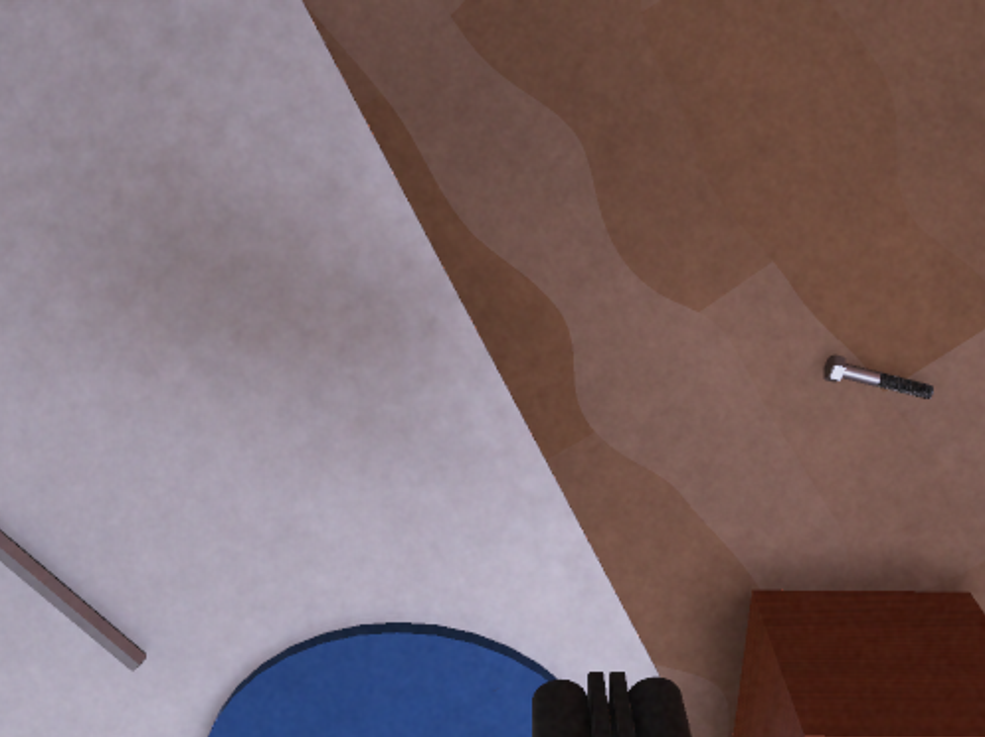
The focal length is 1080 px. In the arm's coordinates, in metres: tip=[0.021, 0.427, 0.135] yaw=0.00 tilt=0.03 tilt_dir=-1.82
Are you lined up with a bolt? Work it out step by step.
Bolt: pixel (873, 378)
Going straight down, the gripper lands at: (571, 428)
Error right in the picture: about 0.057 m
Error up in the picture: about 0.011 m
Picture right, in the arm's axes = (cos(yaw), sin(yaw)) = (cos(0.00), sin(0.00)) = (1.000, 0.000)
Picture up, in the arm's axes = (-sin(yaw), cos(yaw)) = (0.000, 1.000)
Move = error right * picture right + error up * picture up = 0.057 * (1.000, 0.000) + 0.011 * (0.000, 1.000) = (0.057, 0.011) m
Target = tip + move = (0.021, 0.427) + (0.057, 0.011) = (0.078, 0.438) m
Length of the move = sqrt(0.057^2 + 0.011^2) = 0.058 m
Lined up (within 0.02 m)? 0.058 >= 0.02, so no
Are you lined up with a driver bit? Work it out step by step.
Driver bit: pixel (52, 589)
Going straight down, the gripper lands at: (571, 428)
Error right in the picture: about -0.108 m
Error up in the picture: about -0.033 m
Picture right, in the arm's axes = (cos(yaw), sin(yaw)) = (cos(0.00), sin(0.00)) = (1.000, 0.000)
Picture up, in the arm's axes = (-sin(yaw), cos(yaw)) = (0.000, 1.000)
Move = error right * picture right + error up * picture up = -0.108 * (1.000, 0.000) + (-0.033) * (0.000, 1.000) = (-0.108, -0.033) m
Target = tip + move = (0.021, 0.427) + (-0.108, -0.033) = (-0.087, 0.394) m
Length of the move = sqrt((-0.108)^2 + (-0.033)^2) = 0.113 m
Lined up (within 0.02 m)? 0.113 >= 0.02, so no
